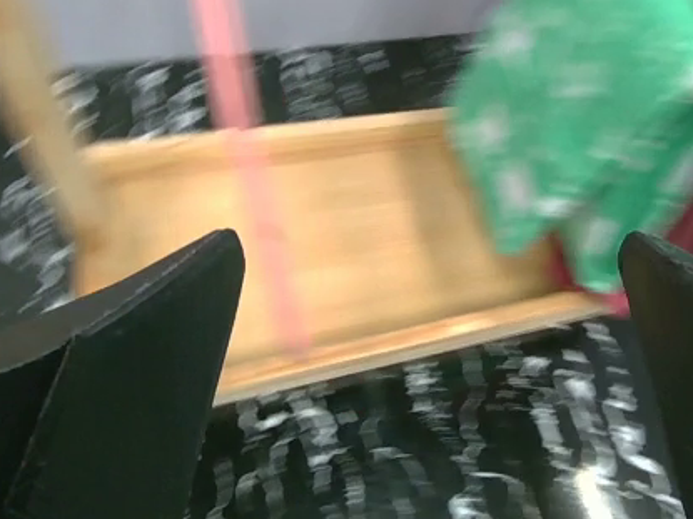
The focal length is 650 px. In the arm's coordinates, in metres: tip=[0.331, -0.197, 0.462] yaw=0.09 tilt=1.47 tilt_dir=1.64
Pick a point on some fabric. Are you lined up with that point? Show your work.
Fabric: at (585, 139)
Spot straight below the gripper: (296, 505)
Offset right in the picture: about 0.136 m
Offset up in the picture: about 0.180 m
Picture right, in the arm's axes = (cos(yaw), sin(yaw)) = (cos(0.09), sin(0.09)) = (0.996, 0.090)
Picture up, in the arm's axes = (-sin(yaw), cos(yaw)) = (-0.090, 0.996)
Move = offset right * picture right + offset up * picture up = 0.136 * (0.996, 0.090) + 0.180 * (-0.090, 0.996) = (0.119, 0.192) m
Target = tip + move = (0.331, -0.197) + (0.119, 0.192) = (0.450, -0.005) m
Distance to move = sqrt(0.119^2 + 0.192^2) = 0.226 m
Lined up (within 0.02 m)? 0.226 >= 0.02, so no
